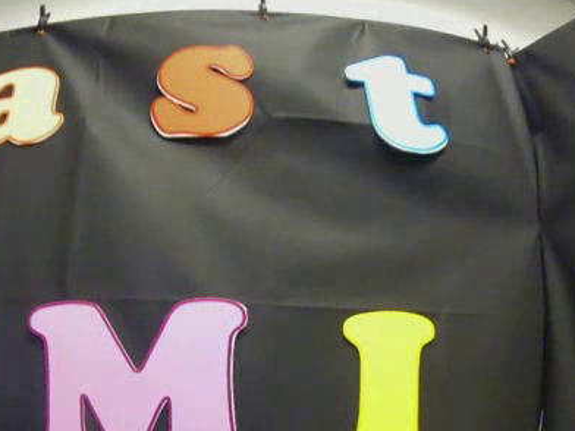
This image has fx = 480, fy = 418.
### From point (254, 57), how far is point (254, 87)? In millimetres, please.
94

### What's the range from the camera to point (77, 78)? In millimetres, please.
877

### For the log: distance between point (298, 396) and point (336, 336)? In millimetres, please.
125

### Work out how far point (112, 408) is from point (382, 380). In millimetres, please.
432

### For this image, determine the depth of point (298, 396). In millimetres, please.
683

